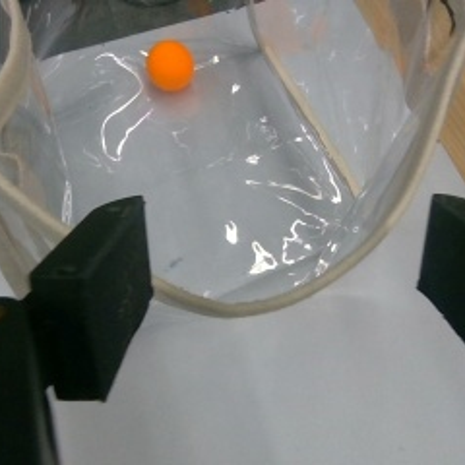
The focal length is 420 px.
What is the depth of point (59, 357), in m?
0.073
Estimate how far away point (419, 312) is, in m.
0.315
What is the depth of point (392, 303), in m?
0.317
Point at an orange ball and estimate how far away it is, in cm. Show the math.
Position in the image: (171, 62)
Edges: (169, 41), (169, 90)
Size in the image = 90 - 41 = 49 px
Real size ~ 3.9 cm
Depth = focal length * real size / size in the image = 420 * 3.9 / 49 = 33.4 cm
